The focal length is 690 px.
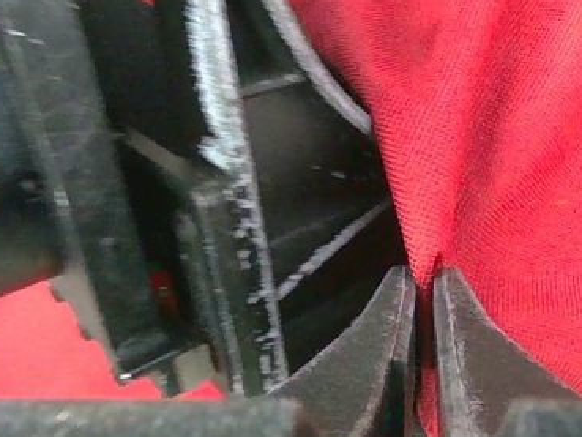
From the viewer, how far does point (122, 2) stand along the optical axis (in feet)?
0.46

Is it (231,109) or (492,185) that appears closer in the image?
(231,109)

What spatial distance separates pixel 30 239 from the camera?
13.0 centimetres

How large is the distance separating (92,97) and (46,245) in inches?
1.24

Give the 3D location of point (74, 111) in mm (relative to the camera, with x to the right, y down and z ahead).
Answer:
(-32, -17, 115)

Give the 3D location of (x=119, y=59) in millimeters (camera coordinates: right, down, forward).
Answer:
(-32, -31, 140)

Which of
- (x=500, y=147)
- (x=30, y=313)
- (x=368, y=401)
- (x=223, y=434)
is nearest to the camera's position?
(x=223, y=434)

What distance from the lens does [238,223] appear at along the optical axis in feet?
0.40

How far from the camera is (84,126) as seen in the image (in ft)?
0.38

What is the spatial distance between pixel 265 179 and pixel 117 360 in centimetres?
4.3

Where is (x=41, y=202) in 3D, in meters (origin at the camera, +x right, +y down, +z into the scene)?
(-0.041, -0.003, 0.127)

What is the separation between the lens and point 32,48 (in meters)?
0.11

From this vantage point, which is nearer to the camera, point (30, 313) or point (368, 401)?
point (368, 401)

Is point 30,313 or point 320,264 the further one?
point 30,313

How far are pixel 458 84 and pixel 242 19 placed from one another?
6.7 centimetres

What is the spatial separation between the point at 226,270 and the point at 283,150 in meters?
0.03

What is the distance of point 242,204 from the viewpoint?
120 millimetres

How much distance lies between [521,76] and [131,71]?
11.3 cm

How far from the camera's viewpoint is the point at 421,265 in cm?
14.6

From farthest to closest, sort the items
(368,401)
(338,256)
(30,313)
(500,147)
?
(30,313), (500,147), (338,256), (368,401)

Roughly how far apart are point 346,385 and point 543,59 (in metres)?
0.15

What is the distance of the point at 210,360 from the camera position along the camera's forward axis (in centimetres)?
13.8

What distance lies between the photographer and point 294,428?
0.131ft
